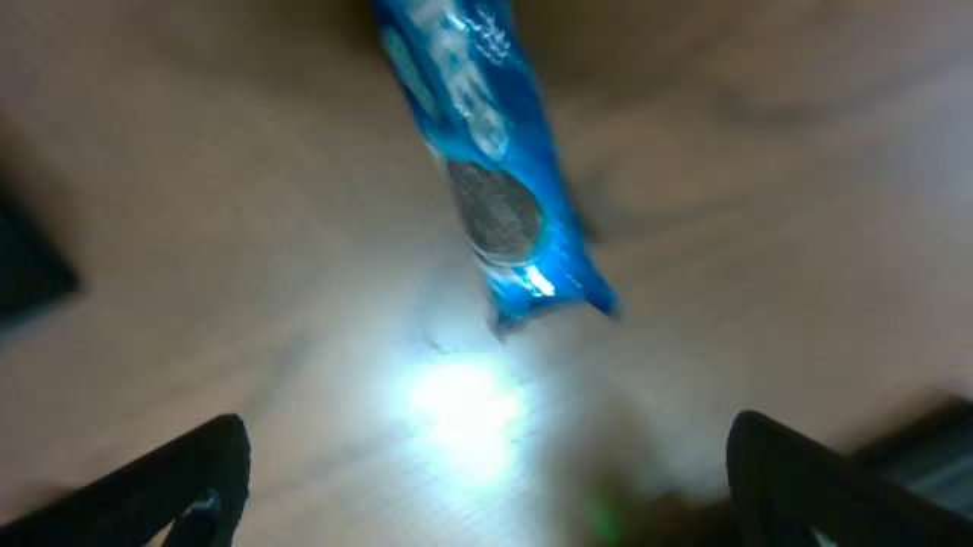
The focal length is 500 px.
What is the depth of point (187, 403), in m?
0.228
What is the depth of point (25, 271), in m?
0.205
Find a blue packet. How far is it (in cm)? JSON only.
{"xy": [461, 67], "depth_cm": 16.4}
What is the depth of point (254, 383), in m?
0.228
